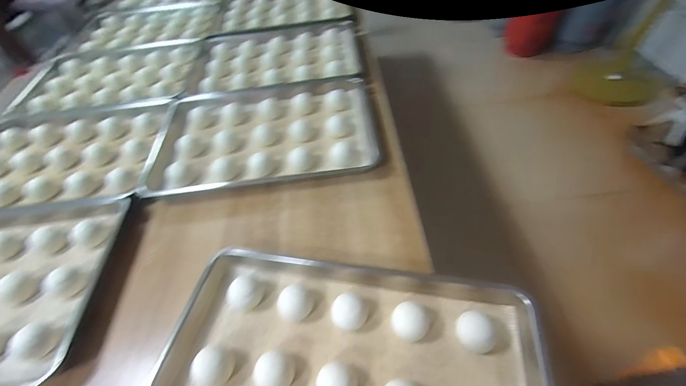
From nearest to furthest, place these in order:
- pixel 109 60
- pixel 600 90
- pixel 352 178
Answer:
pixel 352 178, pixel 109 60, pixel 600 90

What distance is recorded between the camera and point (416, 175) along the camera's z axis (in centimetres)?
225.9

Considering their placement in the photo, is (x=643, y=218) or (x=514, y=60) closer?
(x=643, y=218)

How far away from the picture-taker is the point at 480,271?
1866 millimetres

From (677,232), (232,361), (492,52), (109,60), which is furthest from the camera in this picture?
(492,52)

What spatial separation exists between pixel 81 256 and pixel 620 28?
9.966ft

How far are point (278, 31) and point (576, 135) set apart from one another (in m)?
1.74

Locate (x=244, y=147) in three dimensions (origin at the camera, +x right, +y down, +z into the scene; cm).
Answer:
(-27.4, -12.6, 86.6)

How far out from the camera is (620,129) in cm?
165.7

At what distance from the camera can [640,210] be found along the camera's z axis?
1.65 m

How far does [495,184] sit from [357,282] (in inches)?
65.24

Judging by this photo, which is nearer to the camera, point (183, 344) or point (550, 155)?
point (183, 344)

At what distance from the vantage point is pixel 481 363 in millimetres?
488

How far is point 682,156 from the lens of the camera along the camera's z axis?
150.7 cm

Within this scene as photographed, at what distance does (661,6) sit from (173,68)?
268.5 centimetres

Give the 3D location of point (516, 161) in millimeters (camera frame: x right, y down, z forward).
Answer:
(1082, -194, 1928)

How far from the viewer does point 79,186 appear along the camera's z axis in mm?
830

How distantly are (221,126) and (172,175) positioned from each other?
0.22 metres

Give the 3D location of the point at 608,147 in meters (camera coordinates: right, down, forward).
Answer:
(1.424, -0.241, 1.660)

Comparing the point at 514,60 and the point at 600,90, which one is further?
the point at 514,60

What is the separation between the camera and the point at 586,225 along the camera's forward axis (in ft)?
5.28

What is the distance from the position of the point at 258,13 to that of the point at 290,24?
16.1 centimetres

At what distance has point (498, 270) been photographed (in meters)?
1.81
